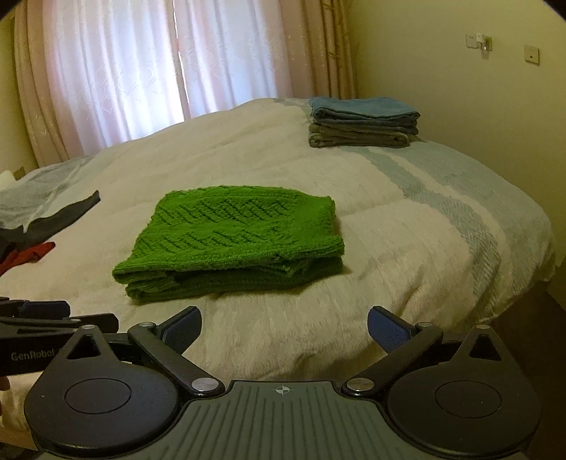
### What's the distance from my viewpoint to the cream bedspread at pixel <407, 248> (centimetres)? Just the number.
30.4

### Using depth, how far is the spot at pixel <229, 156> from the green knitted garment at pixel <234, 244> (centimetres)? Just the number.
44.5

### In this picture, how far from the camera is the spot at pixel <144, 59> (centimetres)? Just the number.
131.3

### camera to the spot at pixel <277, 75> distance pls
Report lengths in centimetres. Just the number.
163.7

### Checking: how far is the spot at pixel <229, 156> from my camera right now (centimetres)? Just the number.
66.2

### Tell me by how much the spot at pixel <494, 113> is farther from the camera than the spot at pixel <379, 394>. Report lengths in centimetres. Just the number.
87.2

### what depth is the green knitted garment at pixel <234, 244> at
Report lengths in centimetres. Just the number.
29.5

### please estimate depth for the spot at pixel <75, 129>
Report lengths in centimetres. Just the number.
142.2

